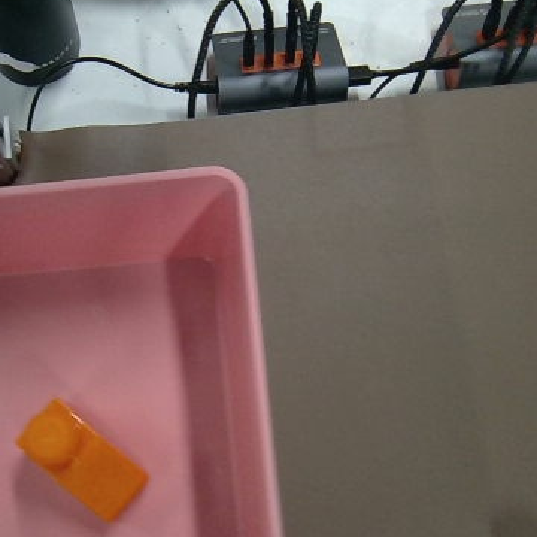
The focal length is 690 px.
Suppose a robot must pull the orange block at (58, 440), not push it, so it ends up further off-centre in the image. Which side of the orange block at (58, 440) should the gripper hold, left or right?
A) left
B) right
A
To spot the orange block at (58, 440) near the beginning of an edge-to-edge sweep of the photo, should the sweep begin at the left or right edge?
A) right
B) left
B
